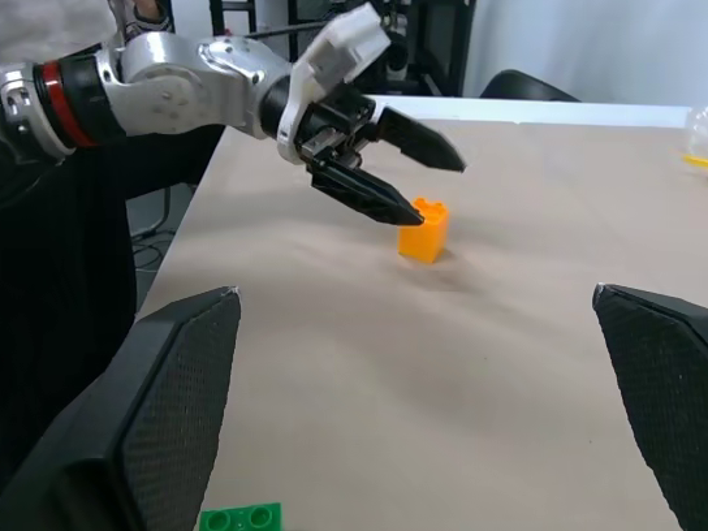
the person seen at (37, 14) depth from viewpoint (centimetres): 49.5
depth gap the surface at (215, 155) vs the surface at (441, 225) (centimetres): 16.6
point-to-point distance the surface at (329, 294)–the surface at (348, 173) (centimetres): 8.8
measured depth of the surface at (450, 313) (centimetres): 35.0
